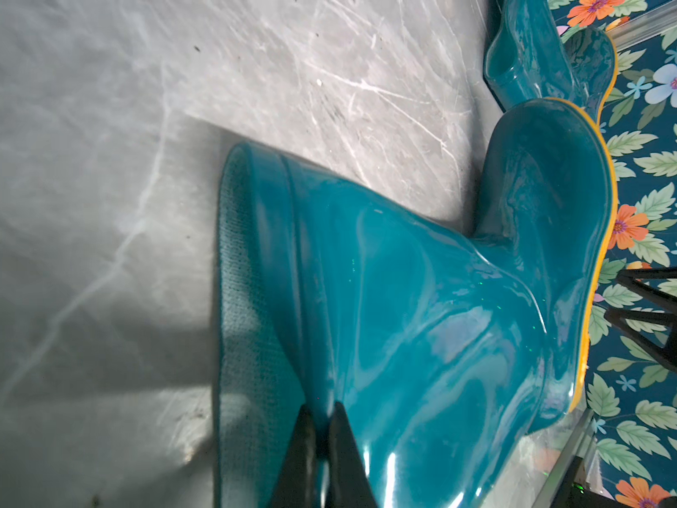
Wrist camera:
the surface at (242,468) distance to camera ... 3.6 inches
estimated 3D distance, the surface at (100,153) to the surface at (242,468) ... 3.9 inches
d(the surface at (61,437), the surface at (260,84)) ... 4.8 inches
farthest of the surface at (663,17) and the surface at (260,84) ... the surface at (663,17)
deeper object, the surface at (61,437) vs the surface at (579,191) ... the surface at (579,191)
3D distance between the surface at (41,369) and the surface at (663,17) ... 37.4 inches
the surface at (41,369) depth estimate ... 2.6 inches
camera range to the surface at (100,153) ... 3.0 inches
